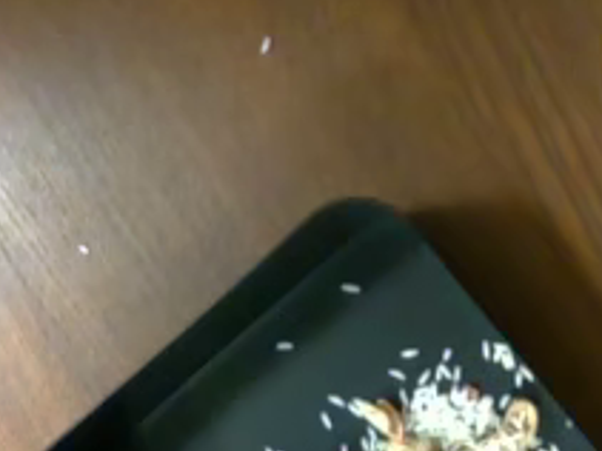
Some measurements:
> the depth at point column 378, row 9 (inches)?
Around 13.7 in
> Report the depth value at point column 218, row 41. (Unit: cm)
Around 37.0 cm
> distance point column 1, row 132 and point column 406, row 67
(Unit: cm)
Around 17.2 cm
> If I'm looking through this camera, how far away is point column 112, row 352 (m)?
Around 0.389 m
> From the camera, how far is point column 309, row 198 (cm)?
Around 36.0 cm
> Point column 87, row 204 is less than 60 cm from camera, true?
Yep
